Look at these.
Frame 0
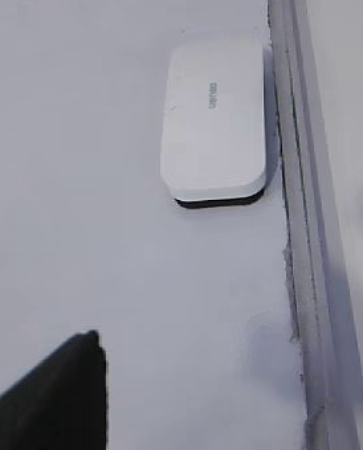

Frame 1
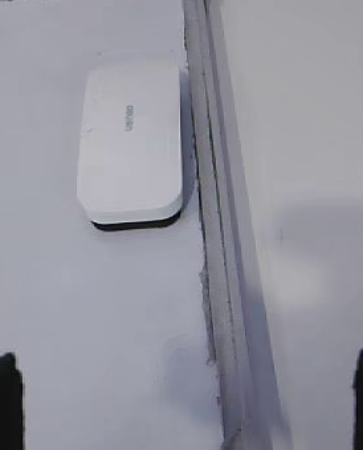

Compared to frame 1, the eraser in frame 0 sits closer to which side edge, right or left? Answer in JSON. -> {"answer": "right"}
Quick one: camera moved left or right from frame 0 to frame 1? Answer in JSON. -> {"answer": "right"}
